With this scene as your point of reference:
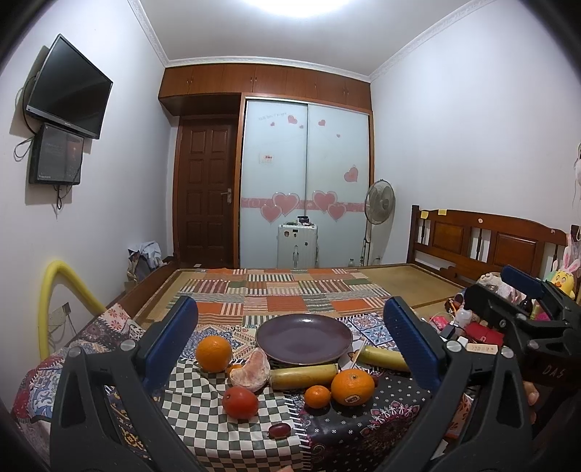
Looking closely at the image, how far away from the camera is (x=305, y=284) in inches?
50.52

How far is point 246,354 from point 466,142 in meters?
1.721

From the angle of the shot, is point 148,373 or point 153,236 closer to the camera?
point 148,373

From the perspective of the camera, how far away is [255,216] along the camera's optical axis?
2.315 meters

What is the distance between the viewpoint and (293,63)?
2.059m

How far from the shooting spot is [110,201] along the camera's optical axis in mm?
1306

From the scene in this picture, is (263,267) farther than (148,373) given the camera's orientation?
Yes

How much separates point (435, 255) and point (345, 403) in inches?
63.57

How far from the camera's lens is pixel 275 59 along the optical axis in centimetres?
200.7

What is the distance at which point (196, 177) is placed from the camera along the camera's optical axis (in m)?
2.688

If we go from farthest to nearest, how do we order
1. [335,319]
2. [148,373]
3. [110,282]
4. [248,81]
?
[248,81] > [110,282] > [335,319] > [148,373]

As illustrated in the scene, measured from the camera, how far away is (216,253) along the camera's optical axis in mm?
2849

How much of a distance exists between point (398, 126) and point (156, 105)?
264.1 centimetres

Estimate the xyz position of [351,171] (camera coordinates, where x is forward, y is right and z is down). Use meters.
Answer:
(2.407, 0.686, -0.714)

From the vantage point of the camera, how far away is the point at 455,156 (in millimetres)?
1225

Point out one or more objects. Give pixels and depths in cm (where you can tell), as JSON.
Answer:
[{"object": "dark grape", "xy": [279, 430]}, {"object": "patterned cloth", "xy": [225, 428]}, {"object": "small mandarin", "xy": [317, 396], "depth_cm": 24.3}, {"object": "purple plate", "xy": [303, 338], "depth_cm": 42.8}, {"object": "red tomato-like fruit", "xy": [239, 402], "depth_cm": 21.6}, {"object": "large orange", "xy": [214, 353], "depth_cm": 30.1}]

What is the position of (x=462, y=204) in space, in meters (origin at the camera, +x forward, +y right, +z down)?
(1.212, 1.190, -0.208)

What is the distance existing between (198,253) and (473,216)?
3012mm
